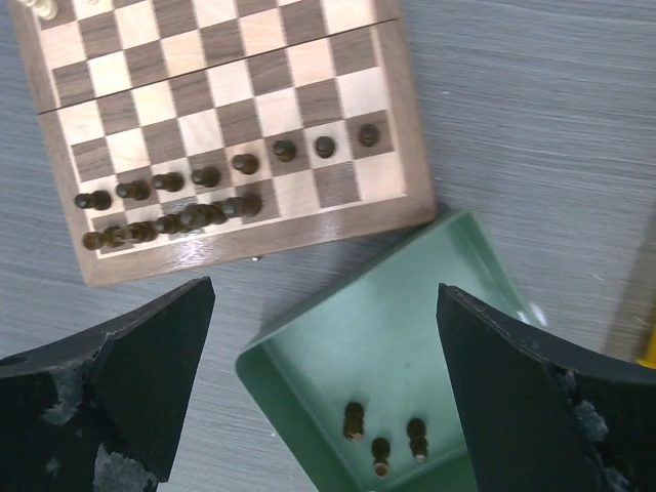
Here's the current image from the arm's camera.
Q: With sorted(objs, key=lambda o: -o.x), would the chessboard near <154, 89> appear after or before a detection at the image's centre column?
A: after
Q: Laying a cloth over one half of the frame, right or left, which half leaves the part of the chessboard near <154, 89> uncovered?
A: right
